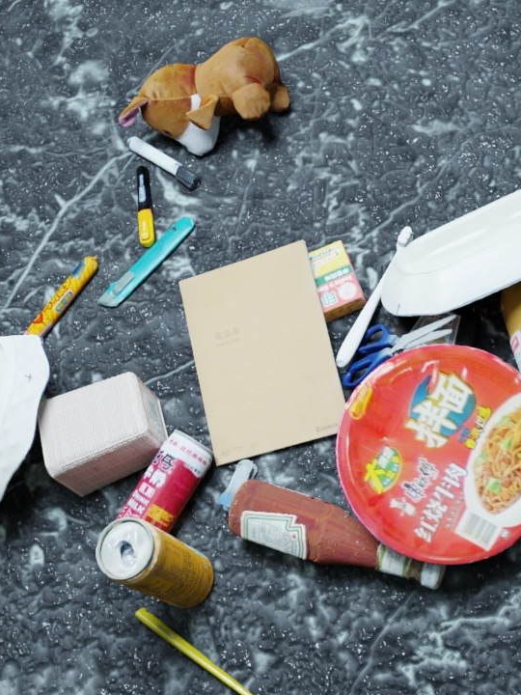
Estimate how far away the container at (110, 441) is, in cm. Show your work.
Endpoints: (43, 456), (163, 414)
True span ≈ 13.5 cm
Span in the image = √((163 - 43)² + (456 - 414)²) = 127 px
Focal length ≈ 890 px
Distance = focal length · true span / span in the image = 890 · 13.5 / 127 = 94.6 cm
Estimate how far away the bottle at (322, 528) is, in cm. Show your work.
Endpoints: (231, 503), (443, 573)
True span ≈ 20.9 cm
Span in the image = √((443 - 231)² + (573 - 503)²) = 223 px
Distance = focal length · true span / span in the image = 890 · 20.9 / 223 = 83.4 cm
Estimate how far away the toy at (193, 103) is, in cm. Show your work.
Endpoints: (121, 126), (271, 50)
True span ≈ 20.6 cm
Span in the image = √((271 - 121)² + (126 - 50)²) = 168 px
Distance = focal length · true span / span in the image = 890 · 20.6 / 168 = 109.1 cm
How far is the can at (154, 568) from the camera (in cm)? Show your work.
Endpoints: (99, 538), (213, 586)
True span ≈ 11.5 cm
Span in the image = √((213 - 99)² + (586 - 538)²) = 124 px
Distance = focal length · true span / span in the image = 890 · 11.5 / 124 = 82.5 cm
